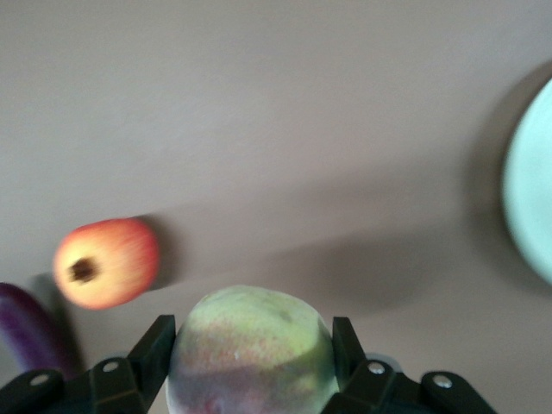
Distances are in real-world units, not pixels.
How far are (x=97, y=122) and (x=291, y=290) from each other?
0.237 metres

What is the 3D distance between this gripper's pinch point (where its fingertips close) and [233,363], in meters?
0.033

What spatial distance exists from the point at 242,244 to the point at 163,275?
8.5 cm

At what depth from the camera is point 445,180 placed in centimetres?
29.4

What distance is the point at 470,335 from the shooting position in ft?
1.033

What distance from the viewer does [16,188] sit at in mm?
317

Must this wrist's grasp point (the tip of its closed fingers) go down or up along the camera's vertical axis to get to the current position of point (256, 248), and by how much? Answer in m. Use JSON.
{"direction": "up", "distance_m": 0.022}

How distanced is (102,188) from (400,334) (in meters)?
0.316

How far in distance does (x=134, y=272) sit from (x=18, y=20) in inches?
9.72

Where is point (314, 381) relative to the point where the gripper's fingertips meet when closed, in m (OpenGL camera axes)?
(0.025, -0.010, 0.031)

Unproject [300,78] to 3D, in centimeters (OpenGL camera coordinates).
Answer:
(1.9, 11.2, -28.8)

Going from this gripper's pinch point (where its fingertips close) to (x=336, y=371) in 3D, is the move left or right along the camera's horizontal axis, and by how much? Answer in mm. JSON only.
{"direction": "right", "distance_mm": 35}

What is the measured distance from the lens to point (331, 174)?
0.300 meters

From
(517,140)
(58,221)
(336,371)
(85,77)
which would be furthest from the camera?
(58,221)

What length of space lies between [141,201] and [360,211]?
0.671 ft

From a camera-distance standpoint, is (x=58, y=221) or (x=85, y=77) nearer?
(x=85, y=77)

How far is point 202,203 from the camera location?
310 mm

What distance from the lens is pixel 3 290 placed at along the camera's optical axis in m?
0.294

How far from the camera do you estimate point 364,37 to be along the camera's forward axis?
0.281 metres

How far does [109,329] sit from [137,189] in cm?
14.8

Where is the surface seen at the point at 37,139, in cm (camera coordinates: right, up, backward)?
(-22.5, 6.5, -30.9)

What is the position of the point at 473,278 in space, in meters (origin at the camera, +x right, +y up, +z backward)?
(0.180, -0.065, -0.306)

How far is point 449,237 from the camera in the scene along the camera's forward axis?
30.2 cm

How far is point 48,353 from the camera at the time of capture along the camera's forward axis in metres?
0.309

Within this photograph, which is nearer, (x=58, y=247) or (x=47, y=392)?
(x=47, y=392)

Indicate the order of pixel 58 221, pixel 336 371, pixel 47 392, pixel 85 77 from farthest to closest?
1. pixel 58 221
2. pixel 85 77
3. pixel 336 371
4. pixel 47 392

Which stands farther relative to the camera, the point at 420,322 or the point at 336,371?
the point at 420,322
